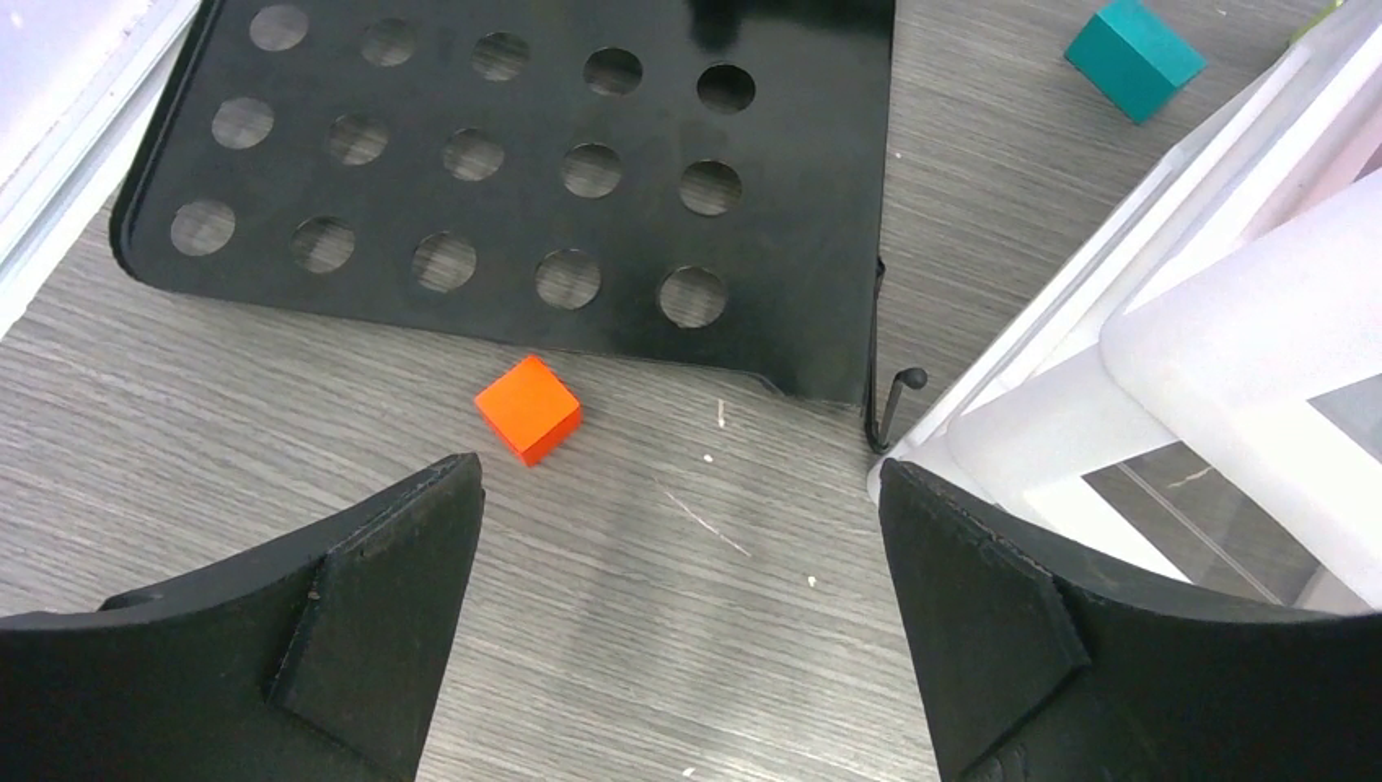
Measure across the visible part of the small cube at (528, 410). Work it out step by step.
True size ~ 2.6 cm
Edges: (499, 436), (559, 383)
Apparent size = sqrt((559 - 499)**2 + (436 - 383)**2) = 80 px
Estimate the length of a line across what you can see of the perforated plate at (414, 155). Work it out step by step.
True size ~ 28.4 cm
Edges: (145, 140), (881, 202)
Apparent size = sqrt((881 - 145)**2 + (202 - 140)**2) = 739 px
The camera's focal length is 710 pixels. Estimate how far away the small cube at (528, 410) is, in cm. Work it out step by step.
Depth = focal length * true size / apparent size = 710 * 2.6 / 80 = 23.1 cm
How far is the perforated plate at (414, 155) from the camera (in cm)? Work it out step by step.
Depth = focal length * true size / apparent size = 710 * 28.4 / 739 = 27.3 cm
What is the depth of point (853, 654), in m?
0.236
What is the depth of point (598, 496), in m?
0.244
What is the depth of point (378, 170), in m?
0.268
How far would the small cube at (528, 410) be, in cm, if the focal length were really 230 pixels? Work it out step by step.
Depth = focal length * true size / apparent size = 230 * 2.6 / 80 = 7.5 cm
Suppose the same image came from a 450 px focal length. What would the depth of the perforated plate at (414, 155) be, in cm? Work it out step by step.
Depth = focal length * true size / apparent size = 450 * 28.4 / 739 = 17.3 cm
